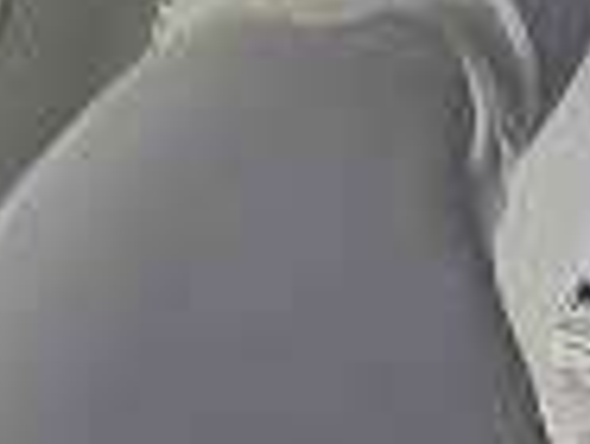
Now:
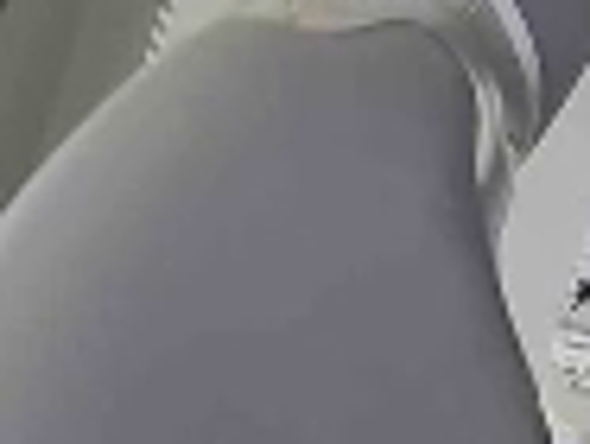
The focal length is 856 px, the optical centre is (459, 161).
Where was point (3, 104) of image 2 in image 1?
[14, 97]
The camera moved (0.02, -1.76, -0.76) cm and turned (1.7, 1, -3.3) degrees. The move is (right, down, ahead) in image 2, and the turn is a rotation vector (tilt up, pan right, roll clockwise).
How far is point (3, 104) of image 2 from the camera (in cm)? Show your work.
Match in image 1: (14, 97)
Lens distortion: too large to triangulate
Depth ≈ 154.6 cm
